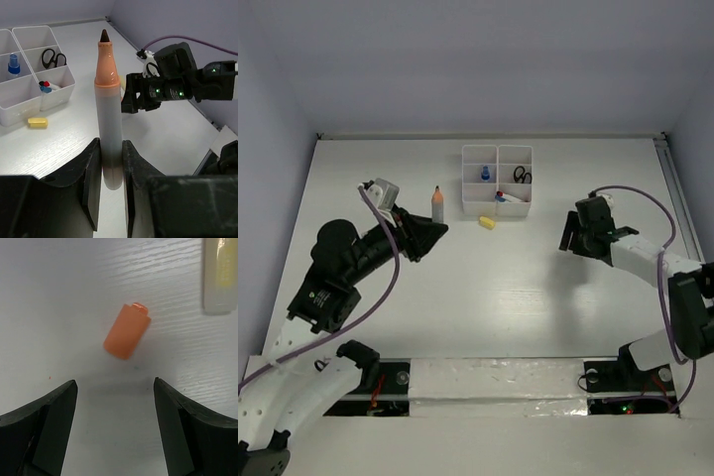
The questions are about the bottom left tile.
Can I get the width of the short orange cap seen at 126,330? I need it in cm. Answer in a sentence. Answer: Side to side, the width of the short orange cap seen at 126,330 is about 2.4 cm.
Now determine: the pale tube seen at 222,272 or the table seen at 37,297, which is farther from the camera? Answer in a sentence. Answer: Of the pale tube seen at 222,272 and the table seen at 37,297, the one sitting further away is the table.
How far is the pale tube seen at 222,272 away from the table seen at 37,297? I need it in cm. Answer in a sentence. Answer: The pale tube seen at 222,272 and the table seen at 37,297 are 14.9 cm apart.
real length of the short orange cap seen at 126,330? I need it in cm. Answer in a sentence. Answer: The longest visible dimension of the short orange cap seen at 126,330 is 4.8 cm.
